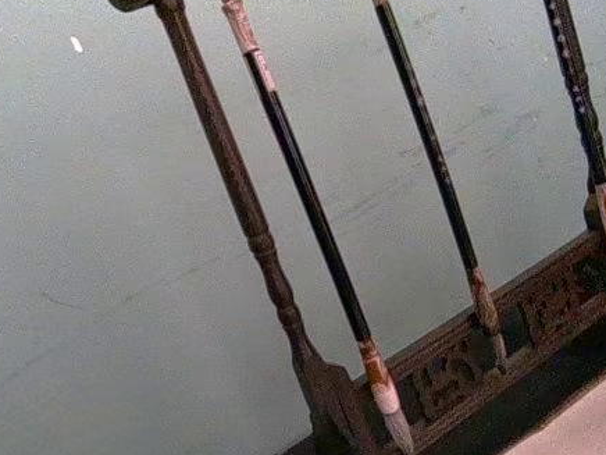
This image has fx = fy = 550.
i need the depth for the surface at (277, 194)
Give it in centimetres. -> The camera is 42.6cm from the surface at (277, 194).
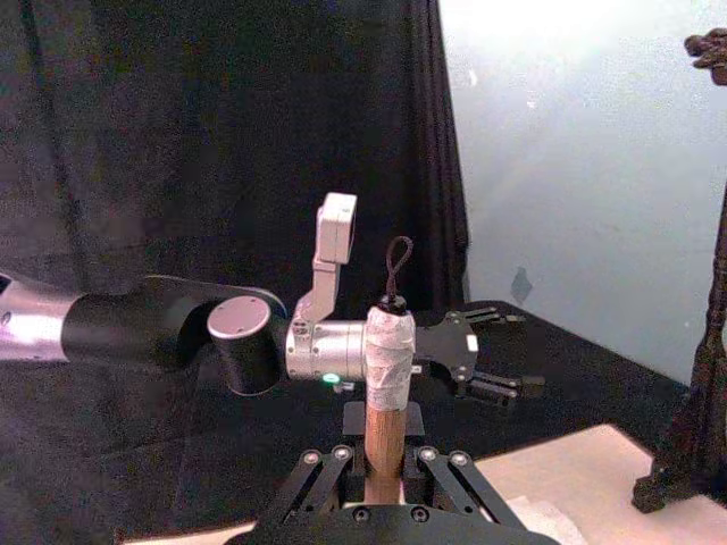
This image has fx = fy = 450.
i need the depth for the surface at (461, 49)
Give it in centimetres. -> The camera is 91.2cm from the surface at (461, 49).
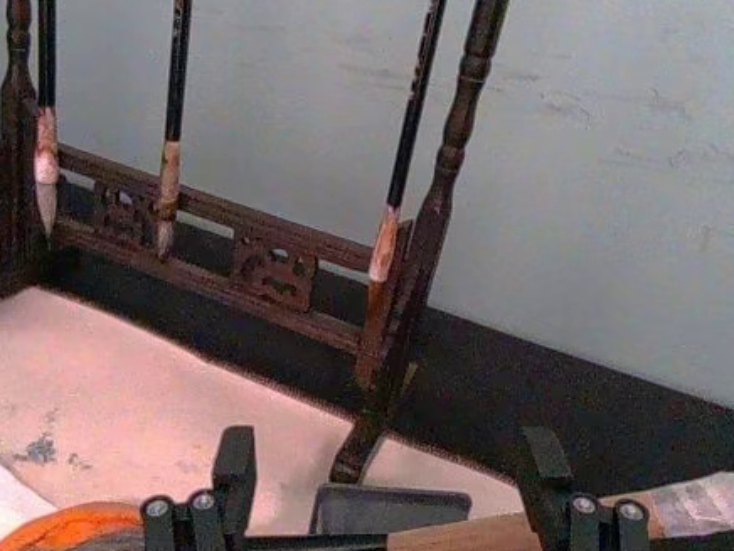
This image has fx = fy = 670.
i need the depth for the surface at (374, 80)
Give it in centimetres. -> The camera is 45.9cm from the surface at (374, 80).
